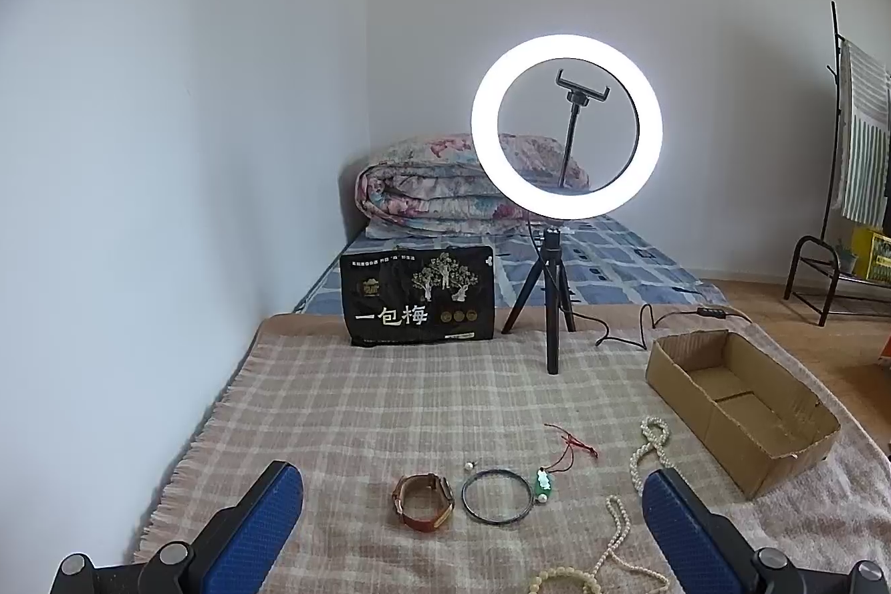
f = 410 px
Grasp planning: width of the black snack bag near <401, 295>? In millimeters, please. Approximately 145 mm.
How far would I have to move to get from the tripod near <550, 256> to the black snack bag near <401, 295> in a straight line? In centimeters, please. approx 23.2 cm
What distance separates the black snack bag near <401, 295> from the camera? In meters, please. 0.624 m or so.
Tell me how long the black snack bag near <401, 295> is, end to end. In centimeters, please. Somewhere around 23.4 cm.
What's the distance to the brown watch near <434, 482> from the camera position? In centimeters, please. It's roughly 38.9 cm from the lens.
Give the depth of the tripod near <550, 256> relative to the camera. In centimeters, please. Approximately 57.7 cm.
